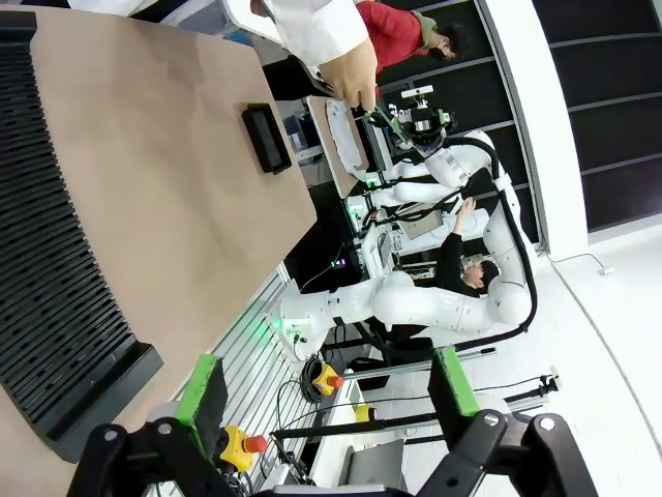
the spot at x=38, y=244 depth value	30.9 centimeters
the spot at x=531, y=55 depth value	360.3 centimeters
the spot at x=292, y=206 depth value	103.6 centimeters
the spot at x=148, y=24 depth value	56.2 centimeters
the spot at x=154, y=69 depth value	57.4 centimeters
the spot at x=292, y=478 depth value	80.8 centimeters
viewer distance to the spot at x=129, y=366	37.0 centimeters
